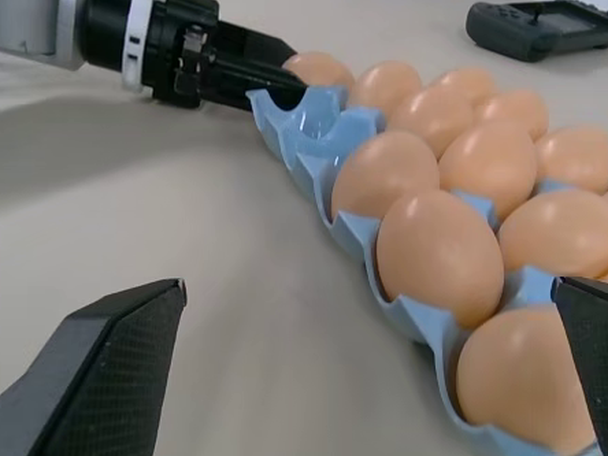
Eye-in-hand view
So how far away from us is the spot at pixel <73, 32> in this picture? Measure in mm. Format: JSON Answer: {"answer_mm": 313}
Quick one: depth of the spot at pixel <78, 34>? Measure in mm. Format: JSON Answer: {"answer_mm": 318}
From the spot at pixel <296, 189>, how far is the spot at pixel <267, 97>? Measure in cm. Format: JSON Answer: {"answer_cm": 5.8}
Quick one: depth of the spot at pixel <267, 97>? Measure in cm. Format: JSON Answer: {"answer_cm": 30.6}
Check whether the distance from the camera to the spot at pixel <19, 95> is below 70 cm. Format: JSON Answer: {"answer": true}
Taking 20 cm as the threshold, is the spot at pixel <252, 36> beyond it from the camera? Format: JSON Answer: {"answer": true}
